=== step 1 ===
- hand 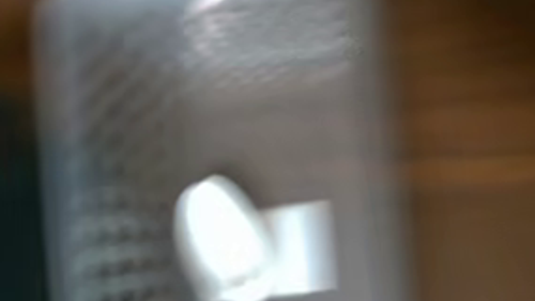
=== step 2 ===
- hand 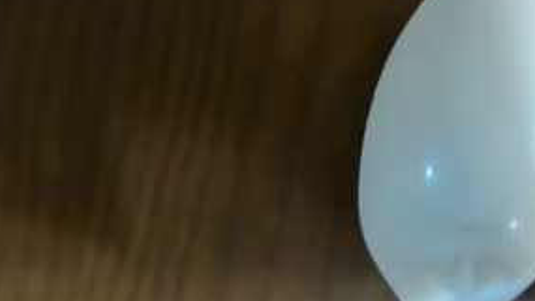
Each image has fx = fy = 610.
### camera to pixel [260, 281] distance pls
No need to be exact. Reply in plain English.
Its depth is about 5 inches.

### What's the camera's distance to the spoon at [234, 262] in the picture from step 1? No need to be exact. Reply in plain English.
12 inches.

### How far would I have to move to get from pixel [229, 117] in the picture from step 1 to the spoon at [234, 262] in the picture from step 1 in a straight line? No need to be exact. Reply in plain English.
About 3 inches, straight-line.

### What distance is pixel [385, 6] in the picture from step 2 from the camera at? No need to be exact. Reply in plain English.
Roughly 4 inches.

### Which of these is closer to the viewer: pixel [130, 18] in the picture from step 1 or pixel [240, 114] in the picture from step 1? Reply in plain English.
Pixel [130, 18] in the picture from step 1 is nearer.

